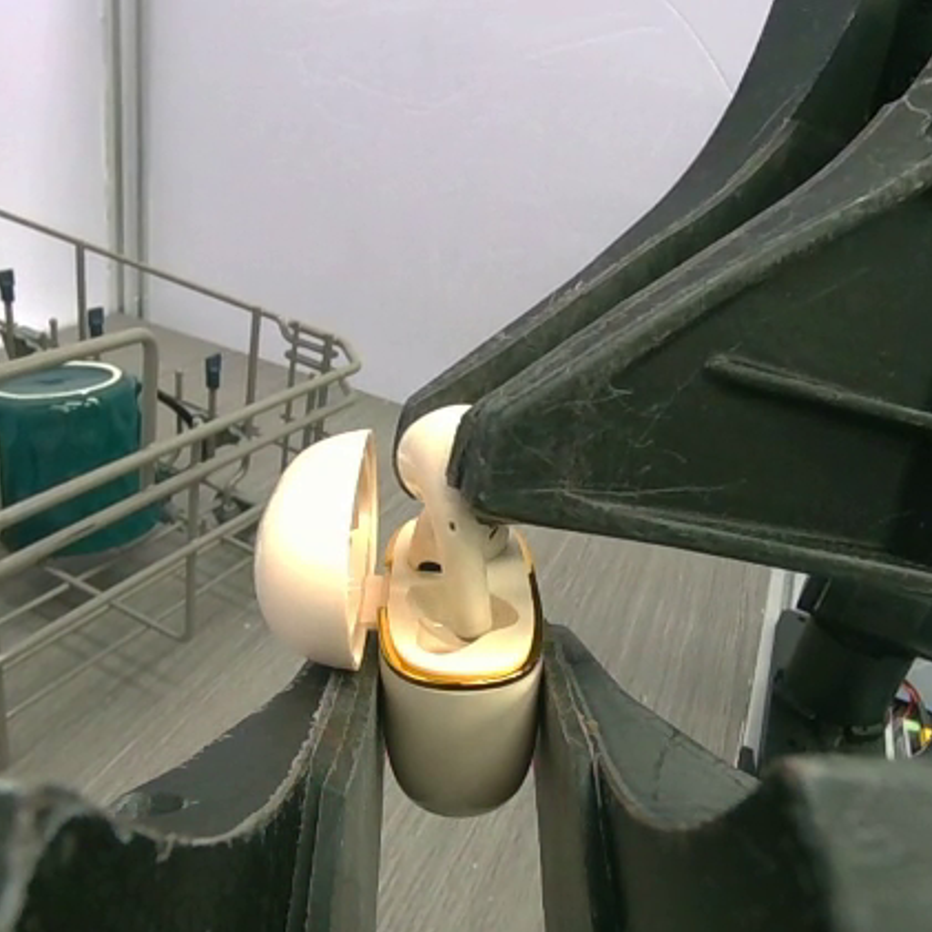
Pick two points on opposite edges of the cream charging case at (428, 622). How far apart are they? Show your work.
Actual size ≈ 5.1 cm
Edge pixels: (295, 460), (533, 749)
Apparent size = sqrt((533 - 295)^2 + (749 - 460)^2) = 374 px
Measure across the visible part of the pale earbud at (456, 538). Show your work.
Actual size ≈ 2.9 cm
Edge pixels: (419, 419), (485, 631)
Apparent size = sqrt((485 - 419)^2 + (631 - 419)^2) = 222 px
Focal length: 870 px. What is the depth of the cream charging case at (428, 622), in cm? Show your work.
Depth = focal length * actual size / apparent size = 870 * 5.1 / 374 = 11.9 cm
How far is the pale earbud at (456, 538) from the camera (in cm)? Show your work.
Depth = focal length * actual size / apparent size = 870 * 2.9 / 222 = 11.4 cm
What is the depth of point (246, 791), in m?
0.076
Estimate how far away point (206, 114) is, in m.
0.842
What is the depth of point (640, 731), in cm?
9.3
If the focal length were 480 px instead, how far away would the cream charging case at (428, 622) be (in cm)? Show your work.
Depth = focal length * actual size / apparent size = 480 * 5.1 / 374 = 6.5 cm
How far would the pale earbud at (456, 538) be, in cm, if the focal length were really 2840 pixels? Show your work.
Depth = focal length * actual size / apparent size = 2840 * 2.9 / 222 = 37.1 cm
